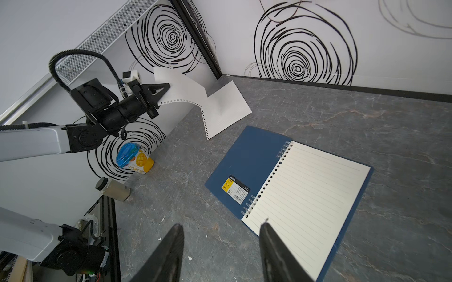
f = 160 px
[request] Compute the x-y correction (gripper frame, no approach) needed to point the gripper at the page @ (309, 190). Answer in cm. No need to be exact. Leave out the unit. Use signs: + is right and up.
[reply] [17, -13]
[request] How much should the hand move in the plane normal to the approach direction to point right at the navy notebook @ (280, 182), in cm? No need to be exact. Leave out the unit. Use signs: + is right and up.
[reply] [12, -14]
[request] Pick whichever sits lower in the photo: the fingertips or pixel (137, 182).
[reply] the fingertips
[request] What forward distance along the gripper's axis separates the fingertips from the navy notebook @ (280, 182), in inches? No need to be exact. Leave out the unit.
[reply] 8
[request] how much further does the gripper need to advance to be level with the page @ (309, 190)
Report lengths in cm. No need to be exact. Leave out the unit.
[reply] 17
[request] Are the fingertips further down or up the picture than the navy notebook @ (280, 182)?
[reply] down
